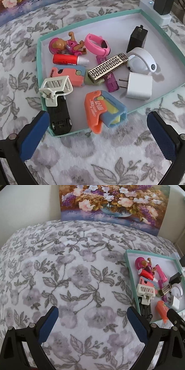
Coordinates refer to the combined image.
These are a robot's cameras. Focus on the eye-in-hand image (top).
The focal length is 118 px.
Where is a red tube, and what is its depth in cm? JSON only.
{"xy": [68, 59], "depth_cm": 22.2}
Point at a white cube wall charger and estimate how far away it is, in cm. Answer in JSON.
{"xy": [139, 88], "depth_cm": 18.2}
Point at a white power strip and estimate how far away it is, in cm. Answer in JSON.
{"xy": [154, 13], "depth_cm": 28.3}
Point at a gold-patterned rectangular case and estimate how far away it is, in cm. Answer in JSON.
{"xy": [108, 67], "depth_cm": 20.3}
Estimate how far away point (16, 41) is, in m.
0.311
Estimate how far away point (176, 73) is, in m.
0.215
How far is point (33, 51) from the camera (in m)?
0.279
